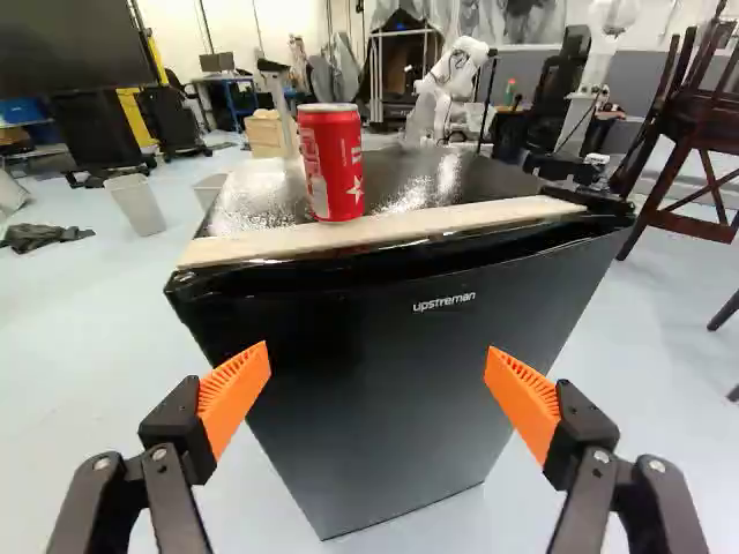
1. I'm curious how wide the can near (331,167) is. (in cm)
about 5.4 cm
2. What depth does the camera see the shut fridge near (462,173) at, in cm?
about 44.1 cm
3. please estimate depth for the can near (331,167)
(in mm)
about 256 mm
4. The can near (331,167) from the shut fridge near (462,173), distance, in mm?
about 266 mm
